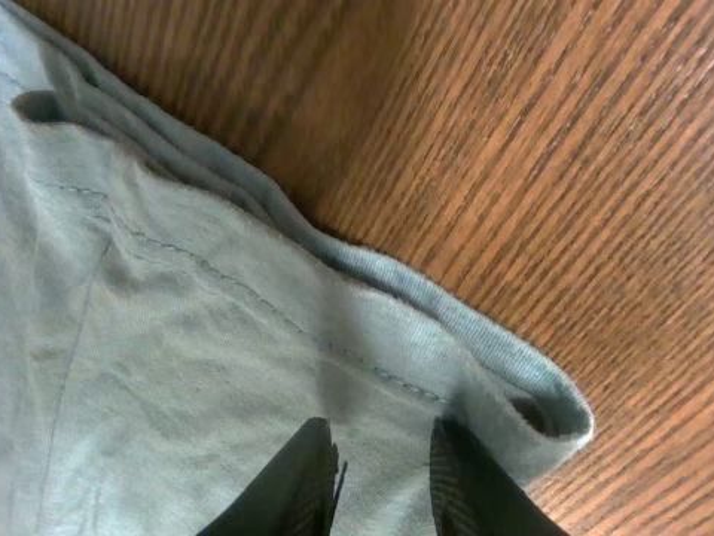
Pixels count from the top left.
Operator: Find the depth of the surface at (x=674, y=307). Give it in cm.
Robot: About 7.0 centimetres
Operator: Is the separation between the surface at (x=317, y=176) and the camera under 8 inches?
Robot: Yes
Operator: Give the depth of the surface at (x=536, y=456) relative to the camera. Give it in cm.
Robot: About 8.6 centimetres
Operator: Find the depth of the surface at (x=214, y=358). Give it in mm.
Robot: About 112 millimetres
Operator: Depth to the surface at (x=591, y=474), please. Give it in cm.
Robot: About 8.5 centimetres
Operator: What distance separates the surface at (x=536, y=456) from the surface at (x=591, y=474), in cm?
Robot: About 1.0 centimetres
